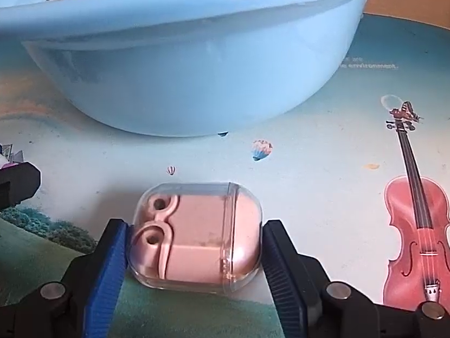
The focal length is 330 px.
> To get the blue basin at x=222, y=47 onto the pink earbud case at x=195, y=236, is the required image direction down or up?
down
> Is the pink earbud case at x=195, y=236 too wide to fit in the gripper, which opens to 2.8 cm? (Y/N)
Y
